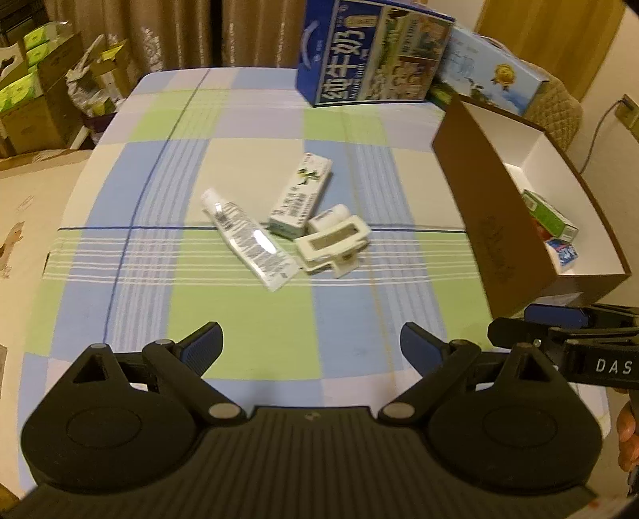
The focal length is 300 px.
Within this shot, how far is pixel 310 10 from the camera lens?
14.89 inches

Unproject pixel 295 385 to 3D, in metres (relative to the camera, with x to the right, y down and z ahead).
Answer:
(-0.016, 0.120, 0.254)

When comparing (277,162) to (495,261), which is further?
(277,162)

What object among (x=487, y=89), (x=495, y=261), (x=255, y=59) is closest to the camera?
(x=495, y=261)

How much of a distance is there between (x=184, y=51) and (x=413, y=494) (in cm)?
167.8

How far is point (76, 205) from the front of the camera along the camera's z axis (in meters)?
0.32

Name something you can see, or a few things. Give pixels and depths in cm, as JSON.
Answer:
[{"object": "worktop", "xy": [240, 319], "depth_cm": 28.3}, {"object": "tube", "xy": [248, 240], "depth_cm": 32.0}, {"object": "box", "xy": [471, 192], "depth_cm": 37.4}]

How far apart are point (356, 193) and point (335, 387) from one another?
0.25 m

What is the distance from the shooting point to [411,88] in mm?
537

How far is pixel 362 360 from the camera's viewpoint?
0.903 feet

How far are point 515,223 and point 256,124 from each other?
405mm

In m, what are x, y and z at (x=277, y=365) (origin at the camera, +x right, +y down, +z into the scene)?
(-0.032, 0.103, 0.262)

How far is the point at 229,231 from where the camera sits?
318mm

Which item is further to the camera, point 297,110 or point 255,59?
point 255,59

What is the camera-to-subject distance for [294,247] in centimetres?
34.1

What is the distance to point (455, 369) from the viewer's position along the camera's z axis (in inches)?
3.01

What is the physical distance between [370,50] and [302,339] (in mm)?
475

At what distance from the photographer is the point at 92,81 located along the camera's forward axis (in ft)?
2.37
